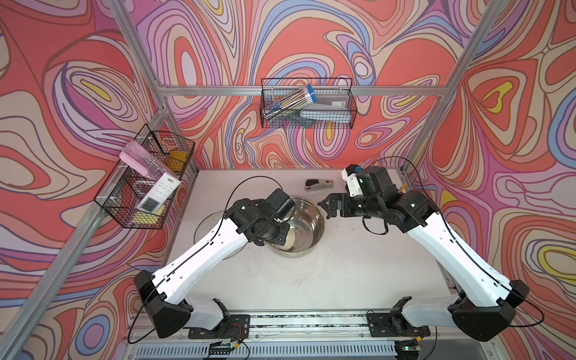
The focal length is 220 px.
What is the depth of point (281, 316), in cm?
77.9
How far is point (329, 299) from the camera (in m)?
0.798
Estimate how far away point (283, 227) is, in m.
0.632
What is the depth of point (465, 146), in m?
0.835
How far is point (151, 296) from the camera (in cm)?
38.6
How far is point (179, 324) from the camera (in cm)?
43.5
